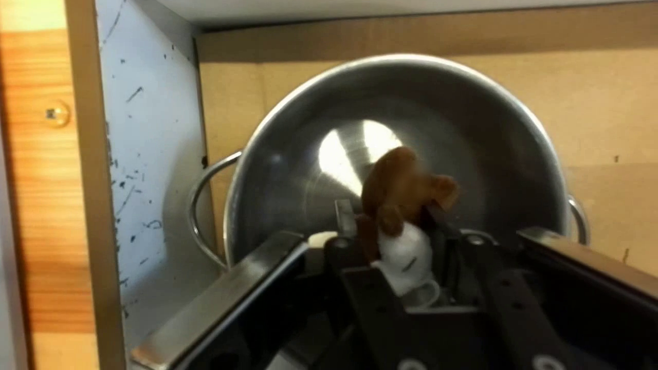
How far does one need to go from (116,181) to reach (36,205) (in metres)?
0.023

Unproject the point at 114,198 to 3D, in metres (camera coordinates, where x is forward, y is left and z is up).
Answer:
(0.126, 0.071, -0.004)

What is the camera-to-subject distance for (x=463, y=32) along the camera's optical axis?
175mm

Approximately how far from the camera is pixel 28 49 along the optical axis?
4.13 inches

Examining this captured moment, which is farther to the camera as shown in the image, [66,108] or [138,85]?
[138,85]

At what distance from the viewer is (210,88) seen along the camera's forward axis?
0.186m

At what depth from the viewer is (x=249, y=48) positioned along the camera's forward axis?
0.183 meters

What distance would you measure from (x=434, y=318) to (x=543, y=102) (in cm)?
13.5

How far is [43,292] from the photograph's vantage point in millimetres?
114

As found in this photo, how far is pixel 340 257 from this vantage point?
0.116 metres

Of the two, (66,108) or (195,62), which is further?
(195,62)

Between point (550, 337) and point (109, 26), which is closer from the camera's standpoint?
point (550, 337)

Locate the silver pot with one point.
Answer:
[272,159]

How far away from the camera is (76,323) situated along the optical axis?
115 millimetres

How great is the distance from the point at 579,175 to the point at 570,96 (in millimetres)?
38

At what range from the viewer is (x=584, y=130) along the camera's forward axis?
179 mm

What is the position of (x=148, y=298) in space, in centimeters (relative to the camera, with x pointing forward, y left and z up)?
(14.5, 6.9, -4.4)
